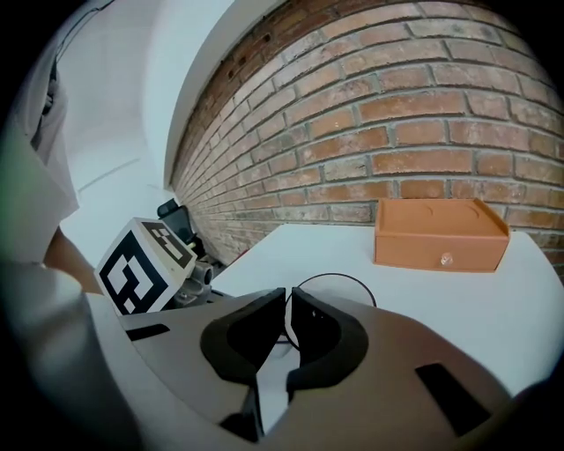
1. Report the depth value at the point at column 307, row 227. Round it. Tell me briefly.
Roughly 0.44 metres.
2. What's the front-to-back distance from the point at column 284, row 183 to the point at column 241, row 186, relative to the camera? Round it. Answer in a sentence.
The point at column 241, row 186 is farther by 0.15 metres.
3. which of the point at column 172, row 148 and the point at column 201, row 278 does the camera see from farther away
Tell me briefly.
The point at column 172, row 148.
